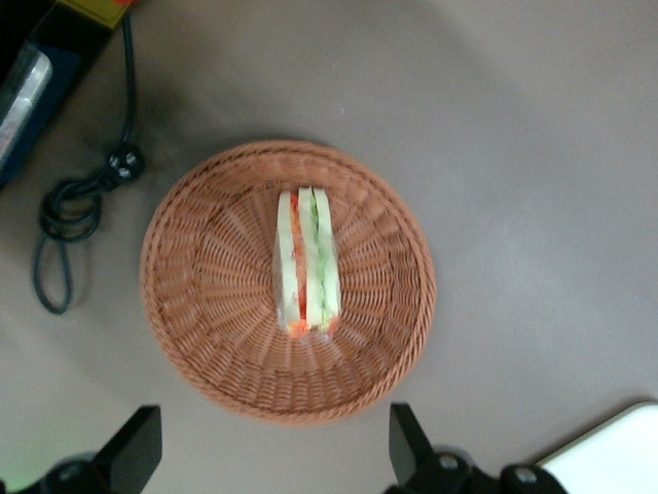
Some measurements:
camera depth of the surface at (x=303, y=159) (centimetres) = 36.5
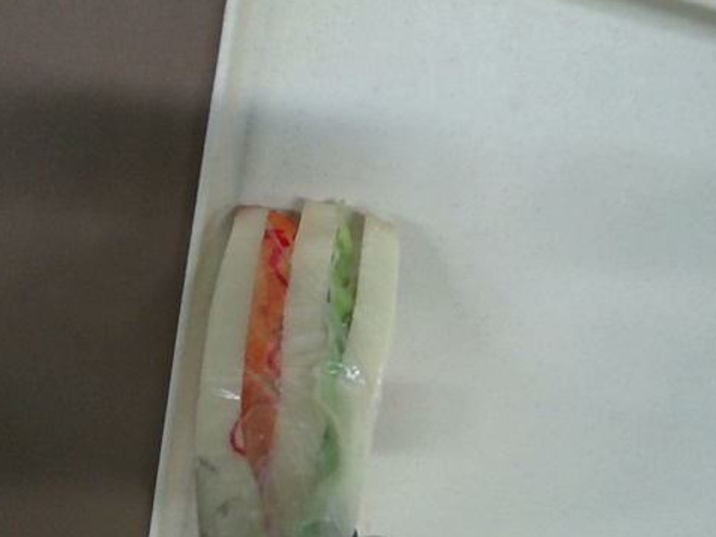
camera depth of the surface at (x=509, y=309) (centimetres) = 21.4
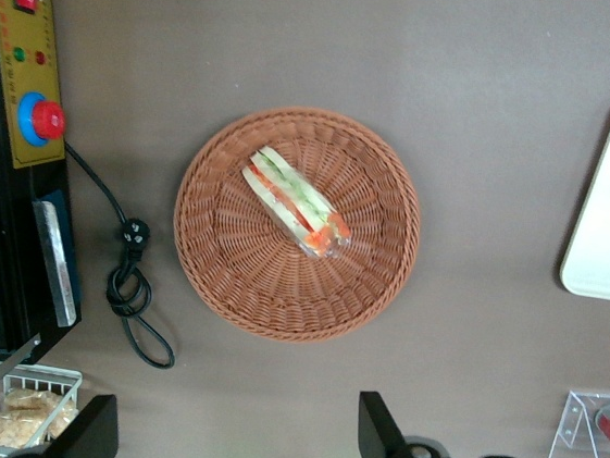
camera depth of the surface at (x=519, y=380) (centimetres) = 62.5
